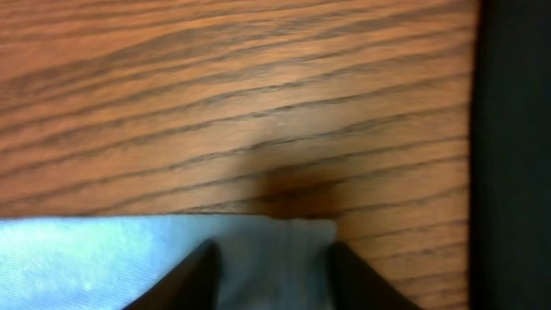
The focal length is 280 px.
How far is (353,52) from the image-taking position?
10.4 cm

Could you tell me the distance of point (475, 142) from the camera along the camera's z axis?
0.328ft

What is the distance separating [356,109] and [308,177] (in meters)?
0.03

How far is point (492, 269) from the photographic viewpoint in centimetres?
9.6

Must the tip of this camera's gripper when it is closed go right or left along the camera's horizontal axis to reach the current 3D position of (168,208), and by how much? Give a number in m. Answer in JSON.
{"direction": "left", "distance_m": 0.037}

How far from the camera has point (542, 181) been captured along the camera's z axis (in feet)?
0.32

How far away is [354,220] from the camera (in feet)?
0.33

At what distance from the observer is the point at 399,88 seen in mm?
103

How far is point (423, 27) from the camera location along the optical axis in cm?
10.4

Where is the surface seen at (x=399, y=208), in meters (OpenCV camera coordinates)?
(0.046, 0.020, 0.100)

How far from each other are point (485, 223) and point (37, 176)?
0.16 m

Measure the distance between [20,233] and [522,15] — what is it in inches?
7.80

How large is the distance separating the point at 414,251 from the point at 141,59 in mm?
122

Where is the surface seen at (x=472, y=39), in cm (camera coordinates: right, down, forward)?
(7.5, -4.3, 10.4)

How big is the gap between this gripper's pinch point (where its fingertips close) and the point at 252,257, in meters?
0.008

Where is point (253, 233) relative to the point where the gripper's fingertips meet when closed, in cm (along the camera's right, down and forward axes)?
(-0.7, -0.7, 0.4)

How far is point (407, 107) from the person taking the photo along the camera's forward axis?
10.2 cm

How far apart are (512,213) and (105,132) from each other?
0.487 ft

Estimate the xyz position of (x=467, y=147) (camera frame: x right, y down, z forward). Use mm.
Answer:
(71, -2, 101)

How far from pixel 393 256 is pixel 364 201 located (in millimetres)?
22

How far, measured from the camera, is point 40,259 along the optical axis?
0.325 ft
